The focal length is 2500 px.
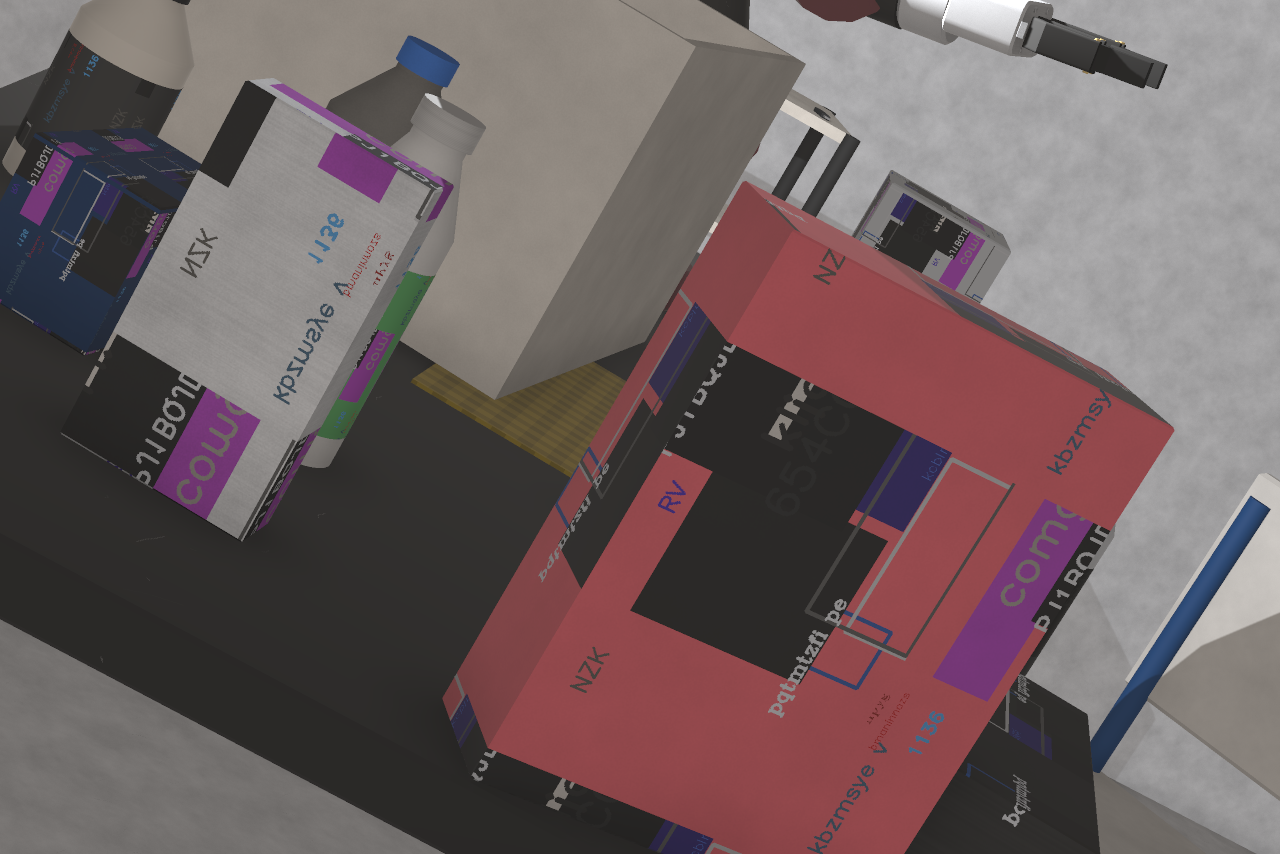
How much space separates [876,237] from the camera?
4.274 ft

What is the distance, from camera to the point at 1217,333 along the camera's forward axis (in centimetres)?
456.3

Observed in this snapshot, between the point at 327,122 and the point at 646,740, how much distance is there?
0.262 meters

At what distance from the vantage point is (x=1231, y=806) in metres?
4.834

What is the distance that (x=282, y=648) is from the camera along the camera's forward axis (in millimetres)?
891

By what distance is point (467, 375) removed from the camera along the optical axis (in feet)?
4.483

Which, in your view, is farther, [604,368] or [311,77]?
[604,368]

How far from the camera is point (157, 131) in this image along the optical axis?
1.280 m

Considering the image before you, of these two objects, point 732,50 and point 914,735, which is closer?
point 914,735

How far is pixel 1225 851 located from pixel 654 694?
4.097 metres

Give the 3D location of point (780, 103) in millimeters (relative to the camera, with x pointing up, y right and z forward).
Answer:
(217, 94, 1682)

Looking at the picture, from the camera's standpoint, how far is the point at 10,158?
1271 millimetres

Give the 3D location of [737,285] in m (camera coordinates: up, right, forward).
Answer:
(0.048, 0.033, 0.847)

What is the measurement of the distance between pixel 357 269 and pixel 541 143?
1.364 feet

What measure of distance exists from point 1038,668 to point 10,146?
366.0 centimetres

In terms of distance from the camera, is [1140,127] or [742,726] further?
[1140,127]

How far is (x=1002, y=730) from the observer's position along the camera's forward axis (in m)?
1.021
